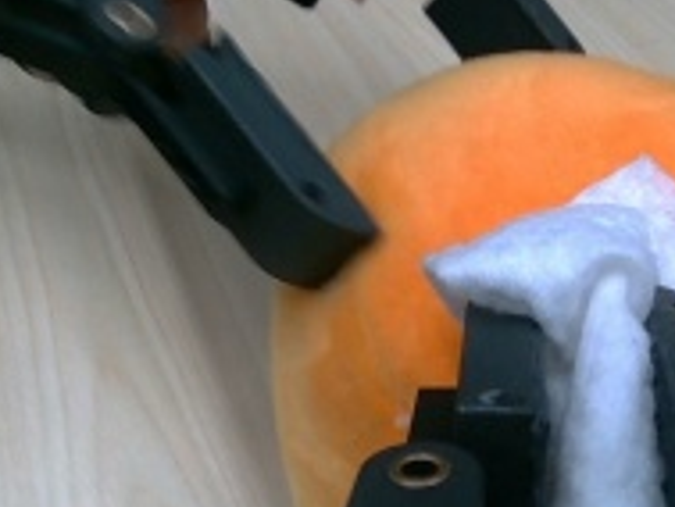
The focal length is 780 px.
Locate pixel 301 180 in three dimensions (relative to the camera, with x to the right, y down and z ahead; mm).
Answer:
(-5, -11, 122)

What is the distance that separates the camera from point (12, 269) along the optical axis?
0.250m

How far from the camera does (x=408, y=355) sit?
100 mm

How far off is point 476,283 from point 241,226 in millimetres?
48

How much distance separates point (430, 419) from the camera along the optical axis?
0.273 feet

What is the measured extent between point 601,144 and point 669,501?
6.1 centimetres

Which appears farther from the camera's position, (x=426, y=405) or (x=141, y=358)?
(x=141, y=358)

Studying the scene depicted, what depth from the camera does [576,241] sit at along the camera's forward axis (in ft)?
0.295

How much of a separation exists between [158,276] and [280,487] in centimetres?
8.0

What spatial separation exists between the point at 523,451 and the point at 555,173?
55mm

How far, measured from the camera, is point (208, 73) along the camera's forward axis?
0.127 metres

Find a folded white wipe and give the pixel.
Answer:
[587,265]

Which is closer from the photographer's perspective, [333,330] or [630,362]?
[630,362]

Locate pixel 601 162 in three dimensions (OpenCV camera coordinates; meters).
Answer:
(0.040, -0.014, 0.113)

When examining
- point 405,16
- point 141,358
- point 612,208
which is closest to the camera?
point 612,208

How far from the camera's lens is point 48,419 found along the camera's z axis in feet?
0.704

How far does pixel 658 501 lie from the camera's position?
0.241ft

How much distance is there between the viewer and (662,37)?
35.2 centimetres
